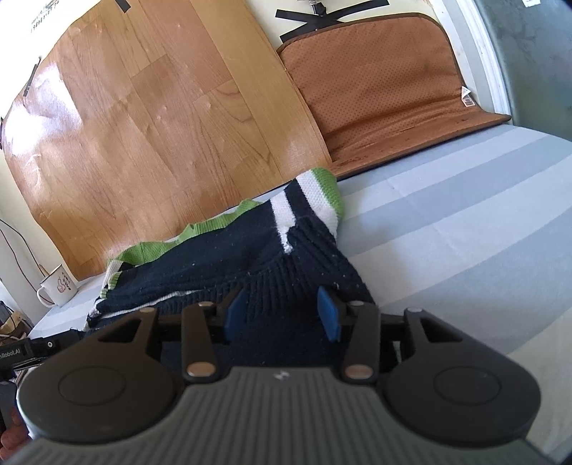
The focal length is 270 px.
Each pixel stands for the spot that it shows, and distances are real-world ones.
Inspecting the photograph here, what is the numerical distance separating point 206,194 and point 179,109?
0.460 ft

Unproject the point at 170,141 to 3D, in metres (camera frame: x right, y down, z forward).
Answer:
(-0.178, -0.149, 0.368)

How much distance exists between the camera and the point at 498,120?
268 mm

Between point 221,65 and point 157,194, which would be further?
point 157,194

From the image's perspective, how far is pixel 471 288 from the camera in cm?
11.7

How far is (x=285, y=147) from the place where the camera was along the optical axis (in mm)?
359

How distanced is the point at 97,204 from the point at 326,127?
44.7cm

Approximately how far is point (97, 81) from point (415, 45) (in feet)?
1.84

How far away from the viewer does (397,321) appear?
0.09 m

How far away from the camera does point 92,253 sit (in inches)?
18.59

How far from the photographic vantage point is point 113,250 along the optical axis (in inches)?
18.16

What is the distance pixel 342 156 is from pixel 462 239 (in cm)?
27.8

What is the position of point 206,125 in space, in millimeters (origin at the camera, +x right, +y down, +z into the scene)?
(-116, -164, 356)

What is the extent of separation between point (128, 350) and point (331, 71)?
42.8cm

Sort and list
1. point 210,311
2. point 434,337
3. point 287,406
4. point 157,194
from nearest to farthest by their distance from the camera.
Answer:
point 287,406, point 434,337, point 210,311, point 157,194

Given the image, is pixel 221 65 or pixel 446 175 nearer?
pixel 446 175

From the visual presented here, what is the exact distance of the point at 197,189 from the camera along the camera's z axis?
397 mm

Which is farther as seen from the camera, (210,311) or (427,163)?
(427,163)

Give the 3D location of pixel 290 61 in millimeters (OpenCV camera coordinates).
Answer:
(9, -276, 351)

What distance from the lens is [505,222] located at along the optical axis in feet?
0.45

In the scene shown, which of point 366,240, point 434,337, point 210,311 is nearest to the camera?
point 434,337

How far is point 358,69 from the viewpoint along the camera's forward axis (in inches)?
13.77

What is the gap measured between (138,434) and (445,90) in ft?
1.83
